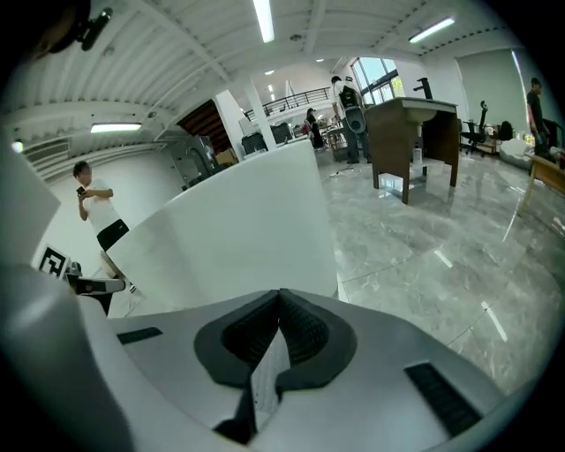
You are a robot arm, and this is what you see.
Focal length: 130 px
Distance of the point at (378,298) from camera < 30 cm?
No
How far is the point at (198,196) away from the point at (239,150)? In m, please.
They're about 3.549 m apart.
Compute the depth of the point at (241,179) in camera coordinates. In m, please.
That's 0.274 m.
